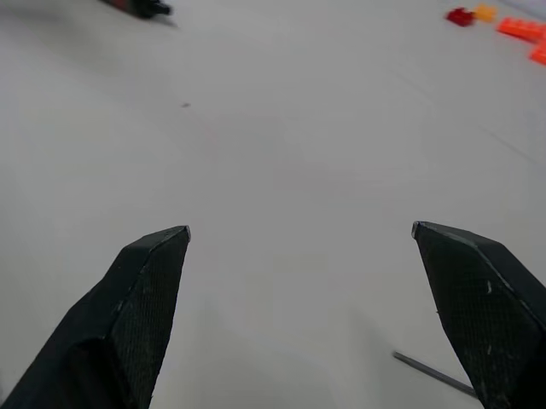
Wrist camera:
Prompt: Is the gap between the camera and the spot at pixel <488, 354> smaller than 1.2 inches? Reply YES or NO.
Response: NO

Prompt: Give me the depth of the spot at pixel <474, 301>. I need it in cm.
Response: 7.1 centimetres

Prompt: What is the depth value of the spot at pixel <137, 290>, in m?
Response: 0.065 metres

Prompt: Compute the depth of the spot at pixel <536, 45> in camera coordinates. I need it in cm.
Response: 48.8 centimetres

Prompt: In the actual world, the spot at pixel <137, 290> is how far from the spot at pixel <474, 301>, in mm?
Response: 70 millimetres

